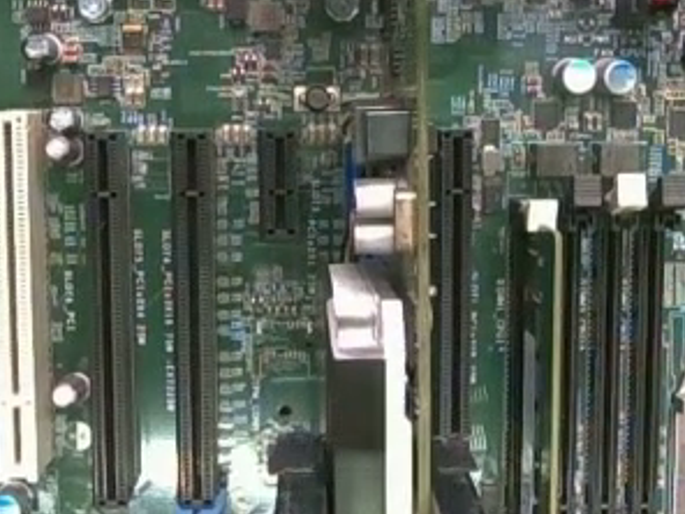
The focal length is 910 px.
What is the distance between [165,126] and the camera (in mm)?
216

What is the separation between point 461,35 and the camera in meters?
0.216

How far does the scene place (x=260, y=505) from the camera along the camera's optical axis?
0.763 ft

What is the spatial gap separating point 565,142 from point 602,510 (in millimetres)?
92

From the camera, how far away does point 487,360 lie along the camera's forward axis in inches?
9.01

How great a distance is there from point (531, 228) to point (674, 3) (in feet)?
0.193

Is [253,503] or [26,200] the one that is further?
[253,503]

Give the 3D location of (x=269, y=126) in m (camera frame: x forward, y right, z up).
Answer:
(0.217, -0.018, 0.032)

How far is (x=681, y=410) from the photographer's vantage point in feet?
0.758

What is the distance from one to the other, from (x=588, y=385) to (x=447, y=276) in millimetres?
45

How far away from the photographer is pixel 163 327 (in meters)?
0.224

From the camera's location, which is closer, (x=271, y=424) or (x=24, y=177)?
(x=24, y=177)

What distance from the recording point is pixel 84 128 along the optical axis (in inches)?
8.44

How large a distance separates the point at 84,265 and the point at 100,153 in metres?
0.028

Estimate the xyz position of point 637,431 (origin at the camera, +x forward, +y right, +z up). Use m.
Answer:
(0.231, 0.073, -0.043)

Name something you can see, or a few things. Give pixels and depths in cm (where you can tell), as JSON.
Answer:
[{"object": "motherboard", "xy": [188, 61], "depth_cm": 21.4}, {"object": "gpu", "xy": [371, 364]}]

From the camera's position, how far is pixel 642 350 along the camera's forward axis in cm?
22.8
